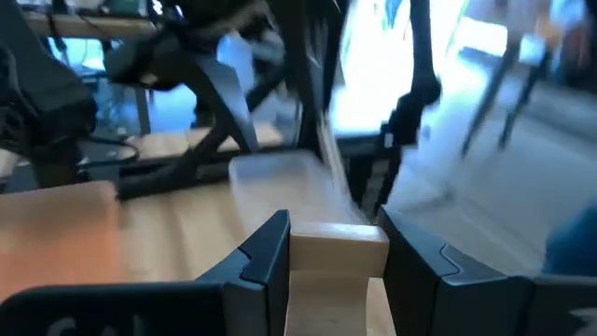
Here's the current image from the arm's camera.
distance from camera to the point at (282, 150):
54.4 centimeters.
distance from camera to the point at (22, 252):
33.7 centimeters.
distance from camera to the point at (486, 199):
214.3 centimeters.
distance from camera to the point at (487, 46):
309.2 centimeters.
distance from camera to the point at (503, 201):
215.8 centimeters.
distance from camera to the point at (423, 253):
7.0 centimeters.
